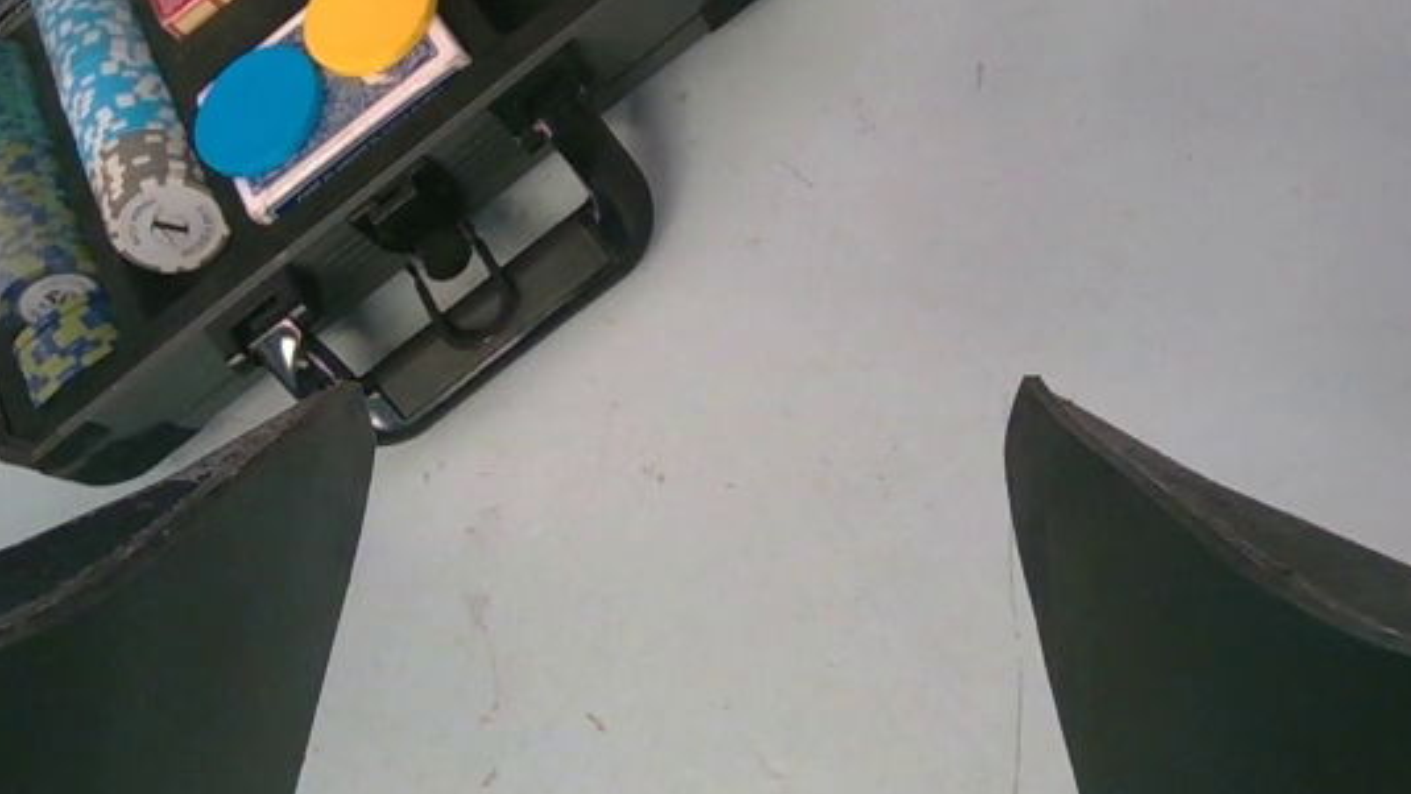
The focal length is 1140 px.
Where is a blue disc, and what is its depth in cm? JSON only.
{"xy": [259, 109], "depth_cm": 39.0}
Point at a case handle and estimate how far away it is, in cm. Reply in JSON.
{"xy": [531, 275], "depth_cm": 37.7}
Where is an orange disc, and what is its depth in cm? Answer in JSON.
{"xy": [370, 11], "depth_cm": 38.9}
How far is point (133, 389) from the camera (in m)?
0.381
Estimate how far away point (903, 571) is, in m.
0.320
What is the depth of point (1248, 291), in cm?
31.7
